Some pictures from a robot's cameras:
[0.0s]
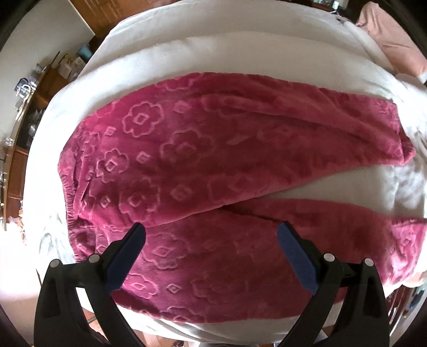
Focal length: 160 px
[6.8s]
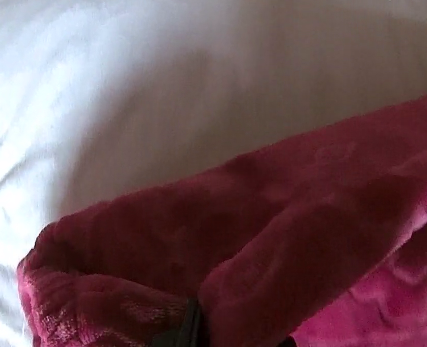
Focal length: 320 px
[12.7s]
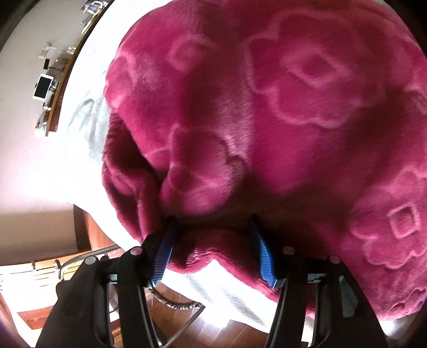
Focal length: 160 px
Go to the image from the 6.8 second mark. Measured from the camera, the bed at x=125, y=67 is 8.1 inches away.
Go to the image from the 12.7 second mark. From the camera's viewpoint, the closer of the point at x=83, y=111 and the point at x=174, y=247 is the point at x=174, y=247.
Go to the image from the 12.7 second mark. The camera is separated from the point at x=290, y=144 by 3.4 inches.
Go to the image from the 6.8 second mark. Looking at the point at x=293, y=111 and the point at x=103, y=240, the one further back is the point at x=293, y=111.
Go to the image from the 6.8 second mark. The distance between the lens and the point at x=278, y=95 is 7.5 inches.
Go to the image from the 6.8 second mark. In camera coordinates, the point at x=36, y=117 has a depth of 8.2 inches.
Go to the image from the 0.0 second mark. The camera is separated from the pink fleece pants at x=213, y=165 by 9.2 inches.
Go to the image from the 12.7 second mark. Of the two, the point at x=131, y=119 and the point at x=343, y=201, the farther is the point at x=131, y=119.
